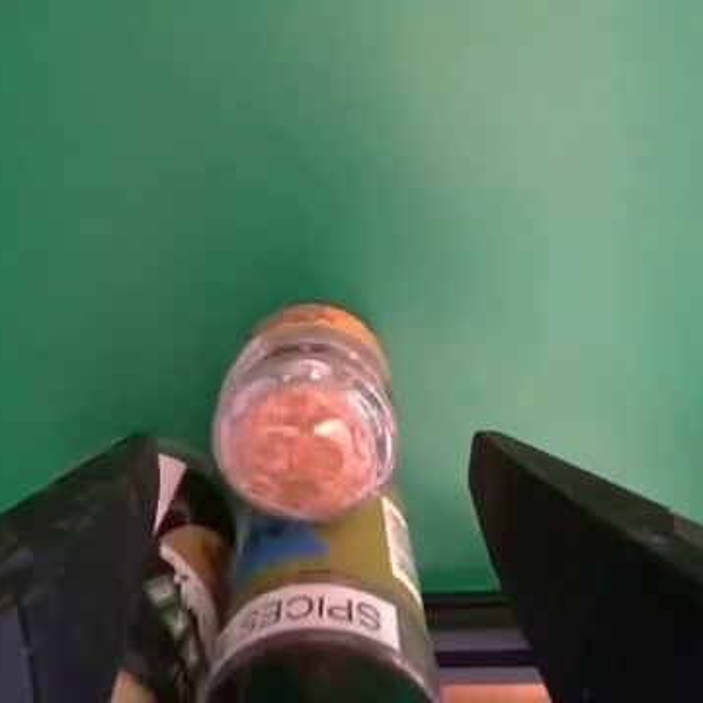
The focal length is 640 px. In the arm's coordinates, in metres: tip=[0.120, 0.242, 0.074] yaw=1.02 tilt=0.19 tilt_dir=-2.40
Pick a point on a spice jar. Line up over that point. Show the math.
Spice jar: pixel (303, 413)
Spot straight below the gripper: (334, 424)
Offset right in the image ≈ -0.006 m
Offset up in the image ≈ 0.002 m
Image right, in the arm's axes = (cos(yaw), sin(yaw)) = (cos(1.02), sin(1.02)) = (0.523, 0.852)
Image up, in the arm's axes = (-sin(yaw), cos(yaw)) = (-0.852, 0.523)
Move = offset right * image right + offset up * image up = -0.006 * (0.523, 0.852) + 0.002 * (-0.852, 0.523) = (-0.005, -0.004) m
New position = tip + move = (0.120, 0.242) + (-0.005, -0.004) = (0.115, 0.238) m
Length of the move = sqrt((-0.005)^2 + (-0.004)^2) = 0.006 m
Lined up before the move (within 0.02 m)? 0.006 < 0.02, so yes
